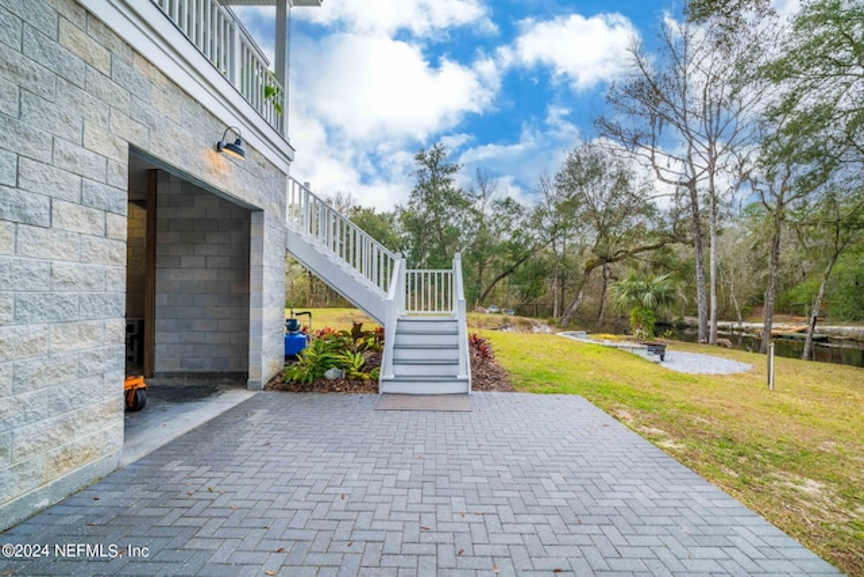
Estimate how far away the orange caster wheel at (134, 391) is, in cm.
402.3
